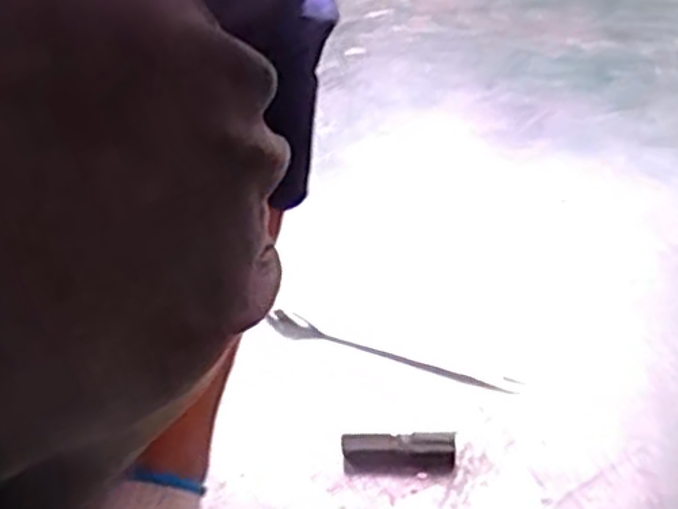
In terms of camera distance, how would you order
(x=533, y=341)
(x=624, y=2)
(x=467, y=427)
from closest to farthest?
1. (x=467, y=427)
2. (x=533, y=341)
3. (x=624, y=2)

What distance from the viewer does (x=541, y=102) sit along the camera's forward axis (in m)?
1.078

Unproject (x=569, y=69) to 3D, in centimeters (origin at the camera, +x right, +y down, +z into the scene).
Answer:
(32.3, -25.9, 120.9)

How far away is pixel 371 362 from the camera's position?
691 millimetres

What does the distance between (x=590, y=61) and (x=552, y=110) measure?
0.694 feet

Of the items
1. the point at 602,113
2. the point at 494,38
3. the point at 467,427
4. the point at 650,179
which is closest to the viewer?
the point at 467,427

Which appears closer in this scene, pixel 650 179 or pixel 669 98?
pixel 650 179

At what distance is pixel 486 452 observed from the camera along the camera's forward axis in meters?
0.594

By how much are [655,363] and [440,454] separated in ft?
0.668

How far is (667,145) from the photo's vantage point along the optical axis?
99.7 cm

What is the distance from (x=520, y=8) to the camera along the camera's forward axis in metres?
1.373

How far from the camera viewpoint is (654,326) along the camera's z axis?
2.361 ft

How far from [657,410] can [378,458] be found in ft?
0.692

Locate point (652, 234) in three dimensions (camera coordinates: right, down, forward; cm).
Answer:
(31.0, -1.9, 85.2)

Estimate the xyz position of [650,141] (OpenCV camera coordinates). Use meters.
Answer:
(0.362, -0.131, 1.002)

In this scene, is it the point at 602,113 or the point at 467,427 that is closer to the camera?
the point at 467,427

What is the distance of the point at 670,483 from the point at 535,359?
0.497 feet

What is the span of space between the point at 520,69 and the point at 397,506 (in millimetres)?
793

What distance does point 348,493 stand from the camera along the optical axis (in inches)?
22.55

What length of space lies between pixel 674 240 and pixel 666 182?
0.379 feet

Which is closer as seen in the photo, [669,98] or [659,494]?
[659,494]

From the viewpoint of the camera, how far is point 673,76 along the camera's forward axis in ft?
3.848

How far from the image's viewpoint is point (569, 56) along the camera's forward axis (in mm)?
1242
